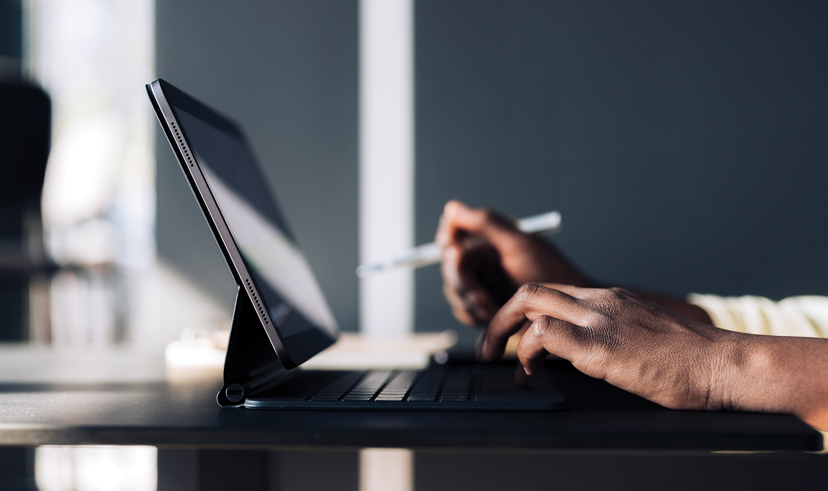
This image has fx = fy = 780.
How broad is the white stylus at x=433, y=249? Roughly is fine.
1 centimeter
